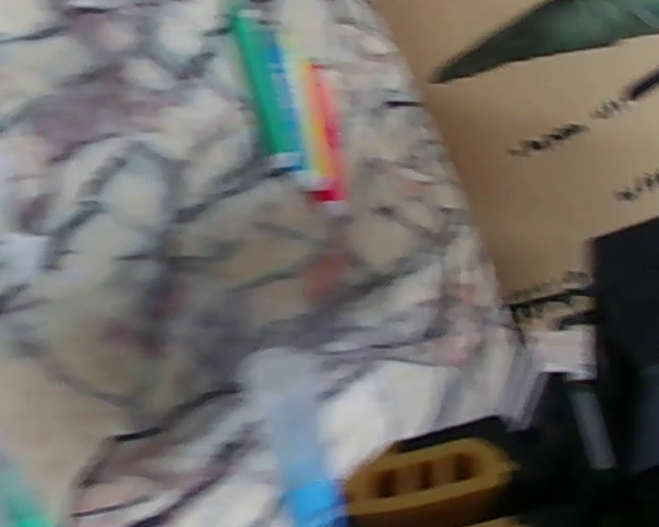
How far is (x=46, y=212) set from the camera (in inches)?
11.22

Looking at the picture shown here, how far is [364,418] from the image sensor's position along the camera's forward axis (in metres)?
0.451

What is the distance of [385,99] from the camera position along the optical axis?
633 millimetres

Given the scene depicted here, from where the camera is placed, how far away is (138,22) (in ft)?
1.224

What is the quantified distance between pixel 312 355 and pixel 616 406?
276 mm

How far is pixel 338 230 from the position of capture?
488mm

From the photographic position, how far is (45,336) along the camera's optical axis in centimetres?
26.9

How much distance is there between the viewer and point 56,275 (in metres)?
0.280

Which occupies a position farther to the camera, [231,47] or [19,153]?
[231,47]

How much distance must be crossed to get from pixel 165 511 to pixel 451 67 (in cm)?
57.6

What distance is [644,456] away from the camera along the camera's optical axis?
0.150 m

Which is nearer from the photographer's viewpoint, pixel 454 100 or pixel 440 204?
pixel 440 204

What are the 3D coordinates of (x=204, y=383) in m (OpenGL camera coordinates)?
(-0.058, -0.056, -0.337)

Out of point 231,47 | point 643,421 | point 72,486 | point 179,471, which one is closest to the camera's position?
point 643,421

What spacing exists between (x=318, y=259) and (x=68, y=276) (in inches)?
7.76

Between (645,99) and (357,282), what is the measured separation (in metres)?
0.401

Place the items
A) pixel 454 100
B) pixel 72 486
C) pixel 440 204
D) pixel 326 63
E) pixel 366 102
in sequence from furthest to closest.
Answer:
pixel 454 100
pixel 440 204
pixel 366 102
pixel 326 63
pixel 72 486

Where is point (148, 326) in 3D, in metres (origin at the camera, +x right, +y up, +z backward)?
(-0.080, -0.028, -0.317)

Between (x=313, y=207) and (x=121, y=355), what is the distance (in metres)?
0.199

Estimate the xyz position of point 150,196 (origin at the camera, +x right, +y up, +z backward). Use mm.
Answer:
(-86, 32, -343)

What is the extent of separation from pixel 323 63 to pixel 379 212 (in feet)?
0.397

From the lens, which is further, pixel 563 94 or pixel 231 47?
pixel 563 94

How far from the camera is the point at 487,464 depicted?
204 millimetres
